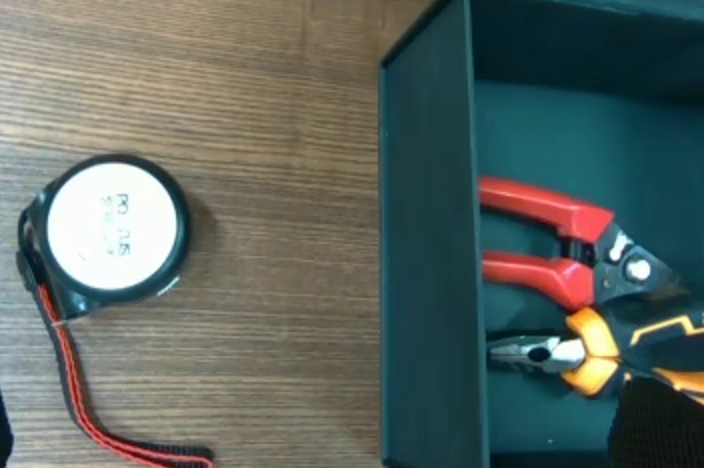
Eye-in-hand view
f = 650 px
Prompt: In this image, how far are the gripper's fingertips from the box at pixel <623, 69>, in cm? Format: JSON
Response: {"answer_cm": 27}

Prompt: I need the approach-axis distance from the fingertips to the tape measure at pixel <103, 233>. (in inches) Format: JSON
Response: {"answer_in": 5}

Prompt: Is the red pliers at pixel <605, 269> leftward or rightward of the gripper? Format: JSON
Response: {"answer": "right"}

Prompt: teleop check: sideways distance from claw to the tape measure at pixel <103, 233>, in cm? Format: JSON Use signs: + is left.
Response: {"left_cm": 7}

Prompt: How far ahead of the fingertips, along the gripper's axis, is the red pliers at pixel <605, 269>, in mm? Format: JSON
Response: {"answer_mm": 180}

